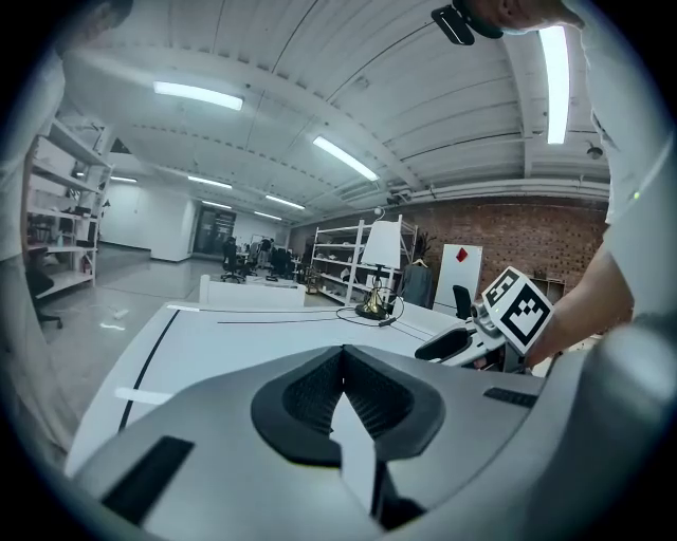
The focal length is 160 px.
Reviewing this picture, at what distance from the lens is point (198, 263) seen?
439.0 cm

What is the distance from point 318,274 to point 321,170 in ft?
8.835

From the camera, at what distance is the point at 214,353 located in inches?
8.35

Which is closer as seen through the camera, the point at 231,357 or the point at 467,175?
the point at 231,357

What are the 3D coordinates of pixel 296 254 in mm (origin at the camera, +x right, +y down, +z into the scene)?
(-1536, -515, 5551)

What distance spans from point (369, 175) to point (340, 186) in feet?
4.424

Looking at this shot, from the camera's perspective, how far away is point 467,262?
175.7 centimetres

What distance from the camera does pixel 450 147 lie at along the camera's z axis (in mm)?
1677

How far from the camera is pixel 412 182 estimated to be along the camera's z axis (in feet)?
8.782

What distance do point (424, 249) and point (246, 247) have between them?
516.5cm

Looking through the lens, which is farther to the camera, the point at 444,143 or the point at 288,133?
the point at 288,133

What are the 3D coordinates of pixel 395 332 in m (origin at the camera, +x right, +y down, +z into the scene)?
(0.181, 0.209, 0.486)

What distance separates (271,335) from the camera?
33.3 cm

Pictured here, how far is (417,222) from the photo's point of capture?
3023 millimetres

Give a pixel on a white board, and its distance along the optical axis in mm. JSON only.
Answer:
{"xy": [461, 262], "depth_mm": 1814}

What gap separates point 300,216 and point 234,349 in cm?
550.3

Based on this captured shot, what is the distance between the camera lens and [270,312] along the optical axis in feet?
1.535
